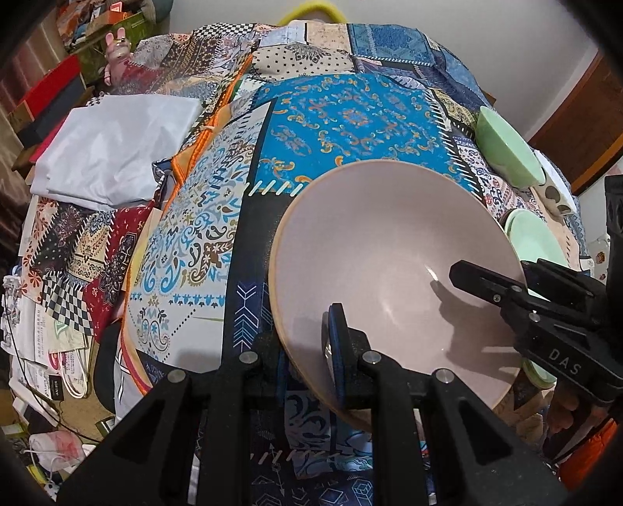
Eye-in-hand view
The depth of the large pink bowl at x=393, y=273 is 15.5 cm.
The distance between the camera and pixel x=331, y=89 comes out to 23.8 cm.
Between pixel x=512, y=181 and pixel x=266, y=244, the more distant from the lens is pixel x=512, y=181.
The camera depth at the patchwork tablecloth at x=343, y=117 is 22.4 cm.
Between pixel x=285, y=97 and pixel x=350, y=60, the one lying at greater depth is pixel x=350, y=60.
Out of pixel x=491, y=394 and pixel x=368, y=131, closest to the camera is pixel x=491, y=394.
distance from the patchwork tablecloth at x=343, y=117 to pixel x=331, y=89 is roughly 5.4 cm
